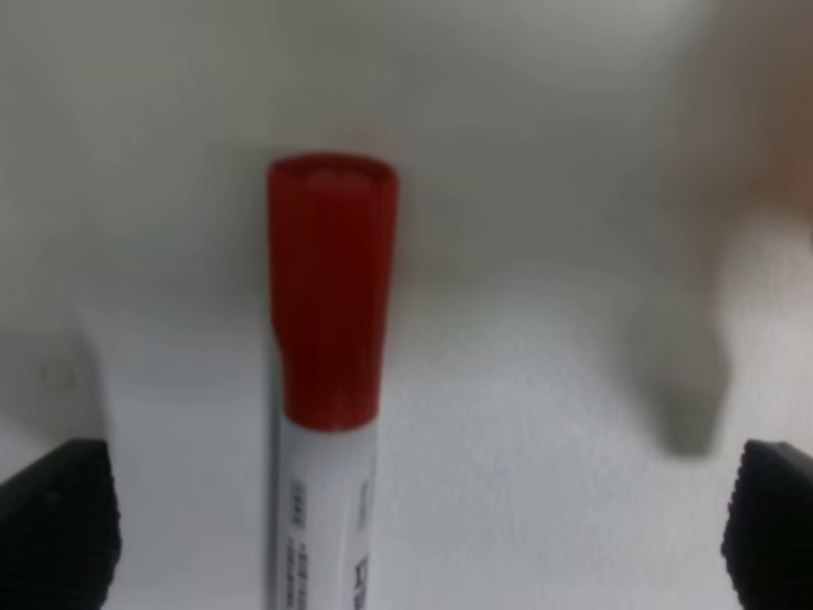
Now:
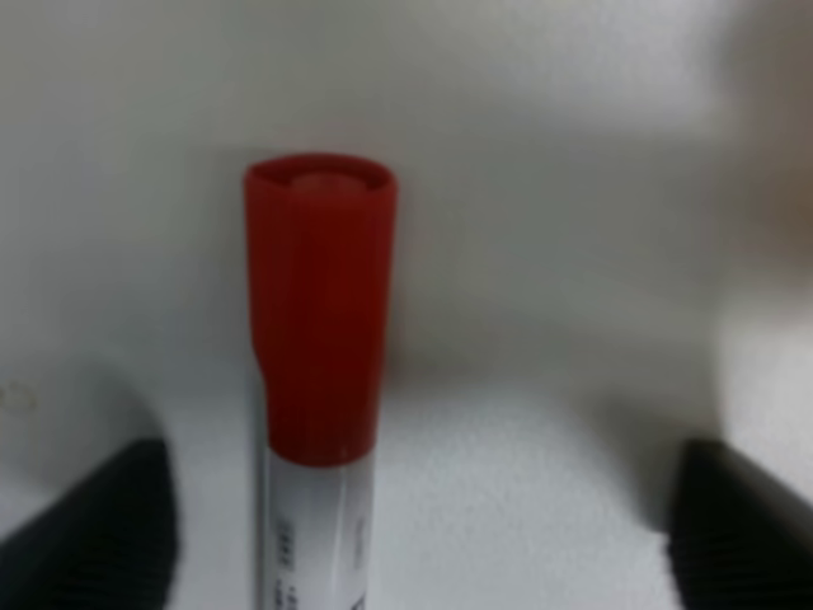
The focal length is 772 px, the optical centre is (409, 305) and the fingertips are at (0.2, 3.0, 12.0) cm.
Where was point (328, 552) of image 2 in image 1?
[335, 512]
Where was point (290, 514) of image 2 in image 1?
[302, 475]
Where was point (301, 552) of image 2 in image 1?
[312, 511]
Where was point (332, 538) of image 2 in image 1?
[339, 498]
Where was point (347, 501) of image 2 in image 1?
[353, 464]
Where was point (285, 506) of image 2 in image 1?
[298, 469]
